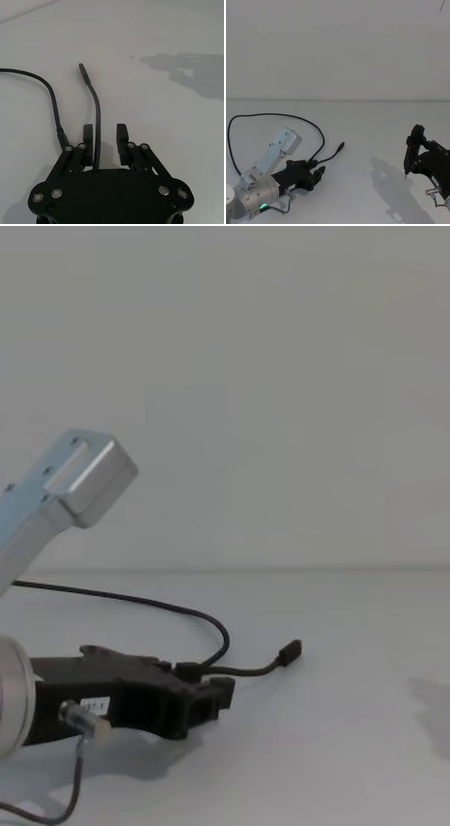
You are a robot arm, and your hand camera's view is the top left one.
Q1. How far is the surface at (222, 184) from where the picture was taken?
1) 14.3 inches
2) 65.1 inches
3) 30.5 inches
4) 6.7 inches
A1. 4

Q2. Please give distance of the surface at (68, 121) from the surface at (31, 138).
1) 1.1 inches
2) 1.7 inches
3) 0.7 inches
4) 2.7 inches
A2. 2

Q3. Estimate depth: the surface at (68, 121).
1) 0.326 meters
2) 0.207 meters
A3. 2

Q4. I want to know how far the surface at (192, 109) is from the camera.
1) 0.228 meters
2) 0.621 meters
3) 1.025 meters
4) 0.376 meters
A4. 1

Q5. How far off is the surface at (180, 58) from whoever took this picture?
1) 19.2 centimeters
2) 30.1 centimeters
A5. 2

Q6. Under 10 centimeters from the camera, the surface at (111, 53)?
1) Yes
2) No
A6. 2

